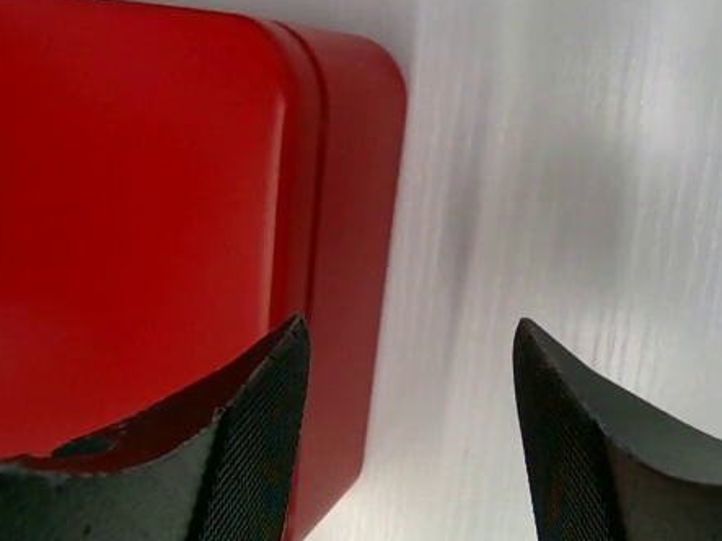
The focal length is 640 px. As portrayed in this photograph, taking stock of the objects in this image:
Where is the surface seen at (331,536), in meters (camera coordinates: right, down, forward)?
(-0.012, 0.113, 0.276)

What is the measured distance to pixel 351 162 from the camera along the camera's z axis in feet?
0.605

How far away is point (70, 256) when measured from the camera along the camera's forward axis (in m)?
0.201

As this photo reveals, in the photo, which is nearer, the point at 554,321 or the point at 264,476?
the point at 264,476

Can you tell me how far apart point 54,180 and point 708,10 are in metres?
0.194

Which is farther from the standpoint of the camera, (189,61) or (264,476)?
(189,61)

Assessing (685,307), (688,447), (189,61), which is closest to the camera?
(688,447)

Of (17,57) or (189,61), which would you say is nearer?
(189,61)

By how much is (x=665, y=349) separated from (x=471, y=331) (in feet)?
0.210

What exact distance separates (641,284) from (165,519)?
16.5 cm

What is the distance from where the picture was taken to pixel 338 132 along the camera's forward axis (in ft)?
0.567

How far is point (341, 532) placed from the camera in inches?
10.75

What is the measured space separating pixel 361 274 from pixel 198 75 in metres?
0.081

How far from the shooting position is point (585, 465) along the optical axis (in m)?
0.080

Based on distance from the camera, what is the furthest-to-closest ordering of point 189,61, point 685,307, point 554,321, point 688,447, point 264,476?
point 554,321, point 685,307, point 189,61, point 264,476, point 688,447

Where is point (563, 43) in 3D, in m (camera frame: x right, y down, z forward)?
(0.061, -0.068, 0.185)

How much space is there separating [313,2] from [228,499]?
0.597 feet

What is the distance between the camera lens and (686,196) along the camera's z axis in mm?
178

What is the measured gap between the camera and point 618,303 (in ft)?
0.641

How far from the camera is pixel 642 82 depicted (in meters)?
0.177

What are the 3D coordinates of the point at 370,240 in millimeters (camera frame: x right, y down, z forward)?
(4, -10, 213)

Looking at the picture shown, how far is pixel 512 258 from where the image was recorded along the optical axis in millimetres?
208

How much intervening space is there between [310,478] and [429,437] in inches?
2.07
